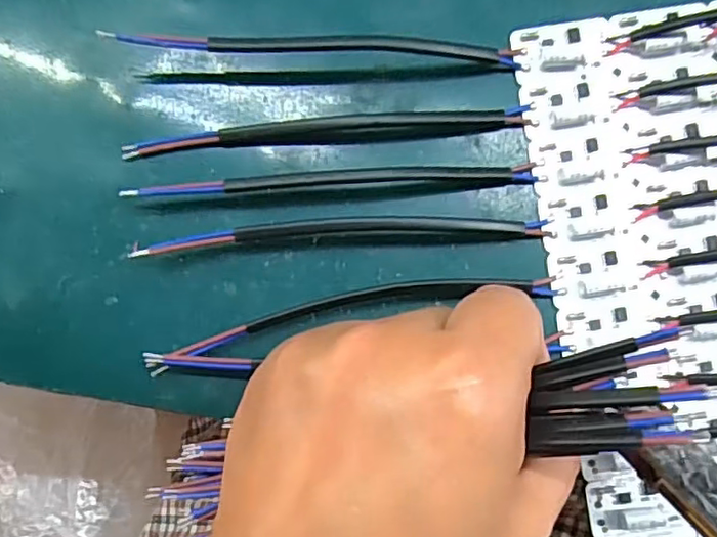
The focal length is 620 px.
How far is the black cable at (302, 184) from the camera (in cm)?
21.4
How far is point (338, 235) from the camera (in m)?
0.211
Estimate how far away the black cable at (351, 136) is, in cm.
21.5
